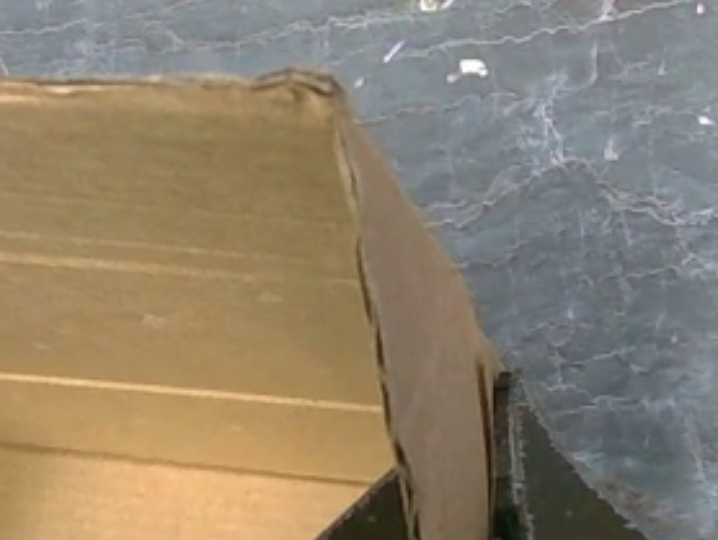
[request] What's the depth to the spot at (x=6, y=52)? Report lengths in centimeters.
[reply] 32cm
[request] Kindly provide the distance between the spot at (x=6, y=52) and the spot at (x=538, y=40). Report lengths in centimeters.
[reply] 16cm
[request] Can you tell how much farther the camera is from the spot at (x=244, y=505) than from the spot at (x=486, y=507)? Report lengths in centimeters.
[reply] 15cm
[request] What's the range from the camera to the spot at (x=569, y=138)? Report lengths in centimeters.
[reply] 26cm
[request] Depth comparison between the spot at (x=561, y=437) and the spot at (x=76, y=313): which is farther?
[reply] the spot at (x=561, y=437)
[request] How far back from the lens is the spot at (x=538, y=40)? Report lengths in centimeters.
[reply] 27cm
[request] What is the direct line distance between the spot at (x=244, y=505) and the spot at (x=76, y=313)? Report lengths in centimeters.
[reply] 11cm
